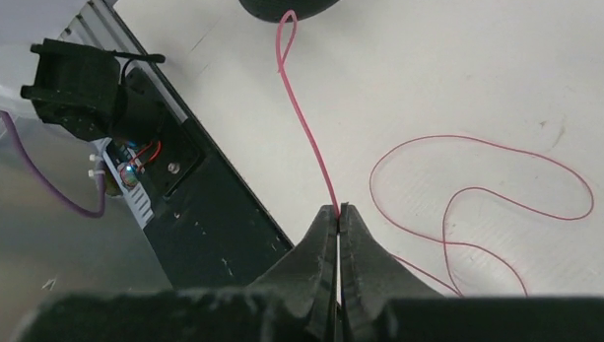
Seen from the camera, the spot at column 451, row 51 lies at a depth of 386 mm.
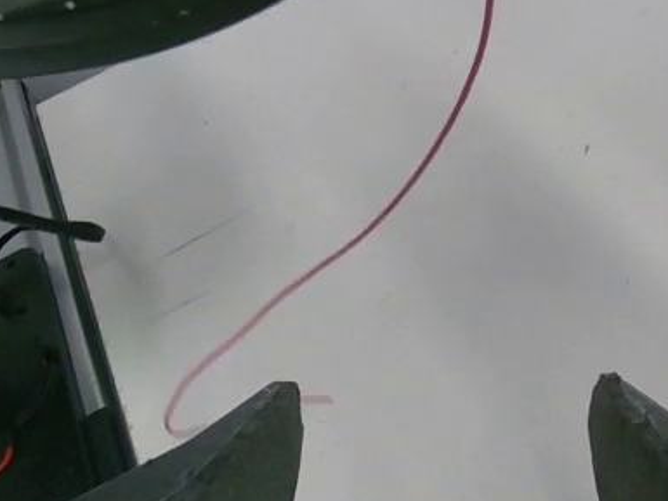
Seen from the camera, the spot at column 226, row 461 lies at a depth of 101 mm.
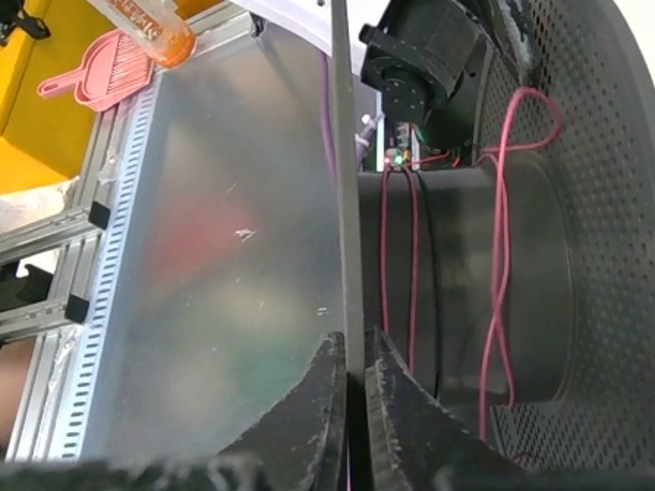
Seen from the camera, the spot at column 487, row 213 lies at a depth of 191 mm.
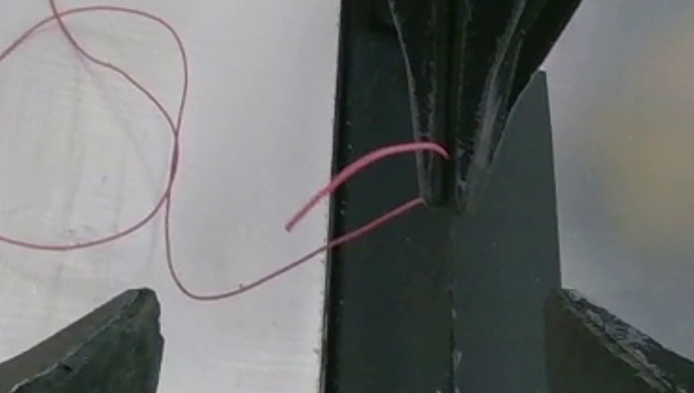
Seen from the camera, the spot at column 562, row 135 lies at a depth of 502 mm.
